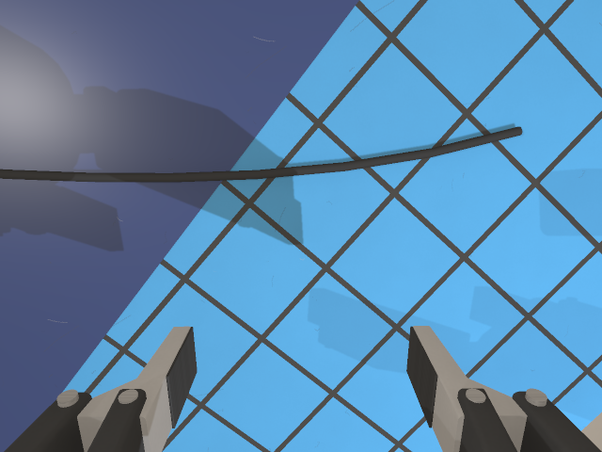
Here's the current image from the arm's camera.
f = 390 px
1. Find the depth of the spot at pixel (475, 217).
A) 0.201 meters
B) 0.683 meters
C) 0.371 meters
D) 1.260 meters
A
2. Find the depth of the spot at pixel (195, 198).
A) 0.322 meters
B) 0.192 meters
B
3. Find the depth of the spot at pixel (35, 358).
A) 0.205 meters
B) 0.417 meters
A
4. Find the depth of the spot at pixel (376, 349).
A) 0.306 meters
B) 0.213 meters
B
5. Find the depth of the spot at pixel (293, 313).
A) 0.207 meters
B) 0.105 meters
A
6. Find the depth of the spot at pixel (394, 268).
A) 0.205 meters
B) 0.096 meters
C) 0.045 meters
A
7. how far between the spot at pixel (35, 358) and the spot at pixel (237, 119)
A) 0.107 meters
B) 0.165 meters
B
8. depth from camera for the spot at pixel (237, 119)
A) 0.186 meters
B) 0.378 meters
A
